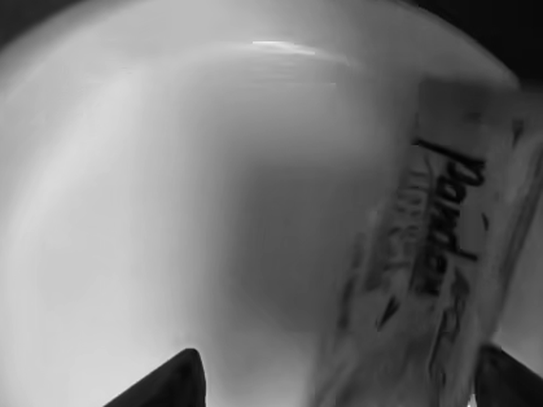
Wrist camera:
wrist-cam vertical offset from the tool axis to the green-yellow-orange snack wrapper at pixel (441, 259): up 2.2 centimeters
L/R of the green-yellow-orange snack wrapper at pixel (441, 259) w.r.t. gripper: right
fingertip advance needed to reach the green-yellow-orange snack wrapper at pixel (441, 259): 1.9 centimeters
